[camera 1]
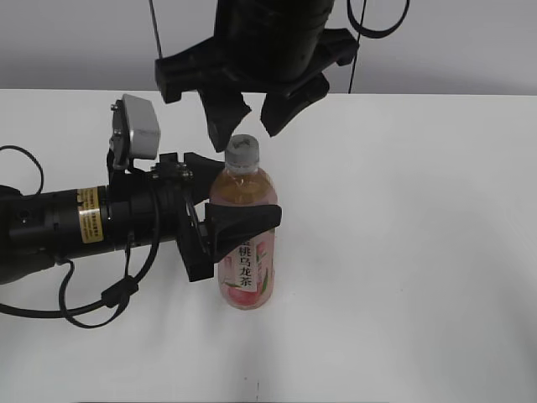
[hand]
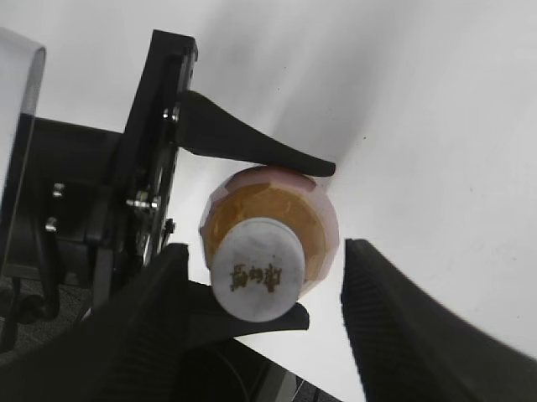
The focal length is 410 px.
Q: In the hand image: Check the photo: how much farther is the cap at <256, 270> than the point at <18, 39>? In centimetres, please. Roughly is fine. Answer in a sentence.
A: The gap is 2 centimeters.
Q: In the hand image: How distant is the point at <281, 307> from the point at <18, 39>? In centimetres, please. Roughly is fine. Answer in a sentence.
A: I get 10 centimeters.
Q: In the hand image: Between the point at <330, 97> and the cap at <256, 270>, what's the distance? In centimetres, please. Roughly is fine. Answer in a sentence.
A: The distance is about 23 centimeters.
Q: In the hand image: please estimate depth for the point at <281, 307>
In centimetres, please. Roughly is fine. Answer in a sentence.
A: It's about 13 centimeters away.
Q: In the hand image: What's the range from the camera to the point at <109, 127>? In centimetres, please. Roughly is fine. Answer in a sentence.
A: It's 35 centimeters away.
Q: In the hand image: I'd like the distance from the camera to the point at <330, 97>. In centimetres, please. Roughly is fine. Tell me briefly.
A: Somewhere near 33 centimeters.
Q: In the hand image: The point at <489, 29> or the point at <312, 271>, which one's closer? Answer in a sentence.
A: I'd say the point at <312, 271>.
